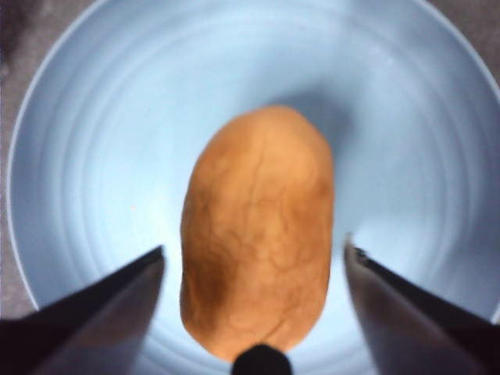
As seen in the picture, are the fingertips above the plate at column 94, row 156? no
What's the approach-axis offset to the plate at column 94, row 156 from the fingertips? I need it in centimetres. approximately 3.6 centimetres
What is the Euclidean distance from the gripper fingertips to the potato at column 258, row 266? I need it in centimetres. approximately 3.0 centimetres
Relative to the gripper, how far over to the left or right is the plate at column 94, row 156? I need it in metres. left 0.072 metres
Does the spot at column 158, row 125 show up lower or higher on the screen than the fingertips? higher
